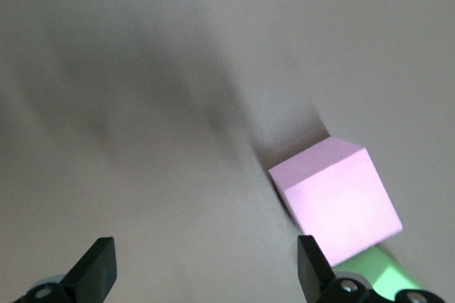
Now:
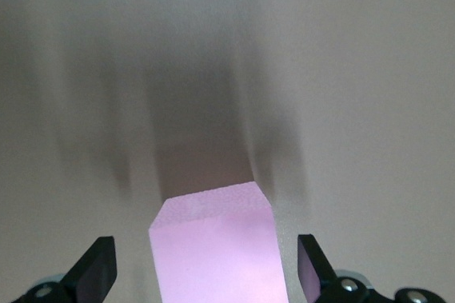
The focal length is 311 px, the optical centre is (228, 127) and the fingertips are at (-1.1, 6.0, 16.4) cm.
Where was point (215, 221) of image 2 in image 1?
[329, 171]
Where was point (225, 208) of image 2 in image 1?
[329, 160]
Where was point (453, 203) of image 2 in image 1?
out of view
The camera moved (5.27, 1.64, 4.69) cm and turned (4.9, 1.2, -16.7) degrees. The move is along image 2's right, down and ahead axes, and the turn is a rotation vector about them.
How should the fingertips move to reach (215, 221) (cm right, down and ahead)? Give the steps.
Same point in image 1: (329, 171)
Lens distortion: small
Corrected for the turn = (329, 171) rotated by (-4.9, -1.2, 16.7) degrees = (303, 225)
Shift in x = 303 - 215 = 88 px
Pixels from centre = 303 - 228 = 75 px
Depth = (focal length * move right - pixels from centre * move ahead) / shift = (311 * 5.27 - 75 * 4.69) / 88 = (1638.97 - 351.75) / 88 = 1287.22 / 88 = 14.6 cm
Right of the camera = (x - centre x) * depth / focal length = (215 - 228) * 14.6 / 311 = -0.6 cm
Down from the camera = (y - centre y) * depth / focal length = (221 - 127) * 14.6 / 311 = 4.4 cm
Offset = (right, down, depth) - fingertips = (-0.6, 4.4, 14.6) - (-1.1, 6.0, 16.4) = (0.5, -1.6, -1.8) cm
Would the fingertips close on that exact spot? maybe
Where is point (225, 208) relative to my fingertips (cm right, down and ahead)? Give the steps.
Same point in image 1: (329, 160)
Lens distortion: small
Corrected for the turn = (329, 160) rotated by (-4.9, -1.2, 16.7) degrees = (306, 214)
Shift in x = 306 - 225 = 81 px
Pixels from centre = 306 - 228 = 78 px
Depth = (focal length * move right - pixels from centre * move ahead) / shift = (311 * 5.27 - 78 * 4.69) / 81 = (1638.97 - 365.82) / 81 = 1273.15 / 81 = 15.7 cm
Right of the camera = (x - centre x) * depth / focal length = (225 - 228) * 15.7 / 311 = -0.2 cm
Down from the camera = (y - centre y) * depth / focal length = (208 - 127) * 15.7 / 311 = 4.1 cm
Offset = (right, down, depth) - fingertips = (-0.2, 4.1, 15.7) - (-1.1, 6.0, 16.4) = (0.9, -1.9, -0.7) cm
Would the fingertips close on that exact spot? no
